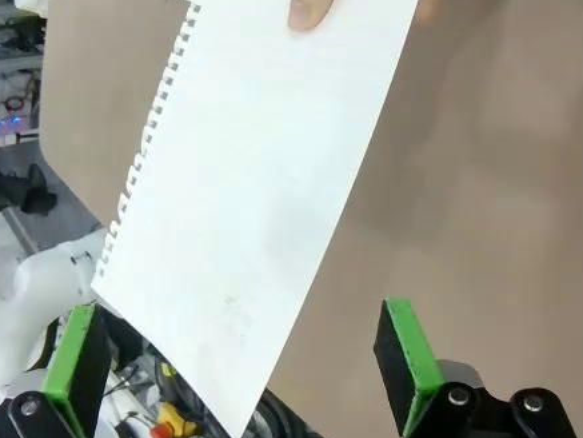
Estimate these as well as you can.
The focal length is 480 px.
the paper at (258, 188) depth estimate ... 21.3 cm
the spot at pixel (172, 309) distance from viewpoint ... 23.5 cm
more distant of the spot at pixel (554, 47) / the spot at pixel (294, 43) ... the spot at pixel (554, 47)
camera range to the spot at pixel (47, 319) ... 71.4 cm
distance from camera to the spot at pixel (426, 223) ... 34.8 cm
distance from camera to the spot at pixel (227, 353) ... 21.3 cm
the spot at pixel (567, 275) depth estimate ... 28.8 cm
